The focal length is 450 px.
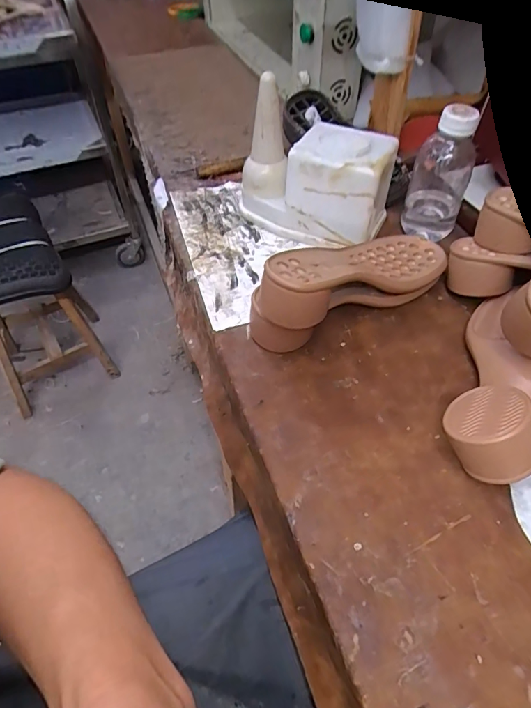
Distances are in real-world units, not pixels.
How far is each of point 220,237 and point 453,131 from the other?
30.7 cm

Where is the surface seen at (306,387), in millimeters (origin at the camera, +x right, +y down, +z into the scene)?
(42, 34, 455)

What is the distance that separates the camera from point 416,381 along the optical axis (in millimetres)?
458

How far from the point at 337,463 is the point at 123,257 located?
4.706 ft

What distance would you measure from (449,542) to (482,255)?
1.043 ft

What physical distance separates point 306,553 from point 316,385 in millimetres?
165

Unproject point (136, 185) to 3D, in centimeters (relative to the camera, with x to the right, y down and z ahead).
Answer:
(-51.0, -66.8, 177.4)

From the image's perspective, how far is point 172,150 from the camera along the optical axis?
77.5 centimetres

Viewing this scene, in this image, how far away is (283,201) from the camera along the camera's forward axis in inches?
22.92

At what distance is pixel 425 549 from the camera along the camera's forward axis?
1.165 feet

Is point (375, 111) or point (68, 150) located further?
point (68, 150)

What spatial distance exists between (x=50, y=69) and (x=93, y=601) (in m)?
1.41

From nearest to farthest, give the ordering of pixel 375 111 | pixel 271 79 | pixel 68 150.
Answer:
pixel 271 79
pixel 375 111
pixel 68 150

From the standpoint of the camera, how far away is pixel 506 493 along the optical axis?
382 mm

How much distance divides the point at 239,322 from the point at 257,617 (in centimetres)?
30.0

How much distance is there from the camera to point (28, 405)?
1.25 meters

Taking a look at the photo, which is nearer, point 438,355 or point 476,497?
point 476,497

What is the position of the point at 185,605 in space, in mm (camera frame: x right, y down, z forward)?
(-76, 239, 425)

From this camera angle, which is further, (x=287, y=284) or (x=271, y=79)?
(x=271, y=79)

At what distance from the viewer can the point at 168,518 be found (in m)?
1.05

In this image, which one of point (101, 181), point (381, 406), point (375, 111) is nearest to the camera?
point (381, 406)

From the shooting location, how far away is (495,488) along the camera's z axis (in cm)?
38.4

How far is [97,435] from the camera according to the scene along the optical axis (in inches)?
48.08
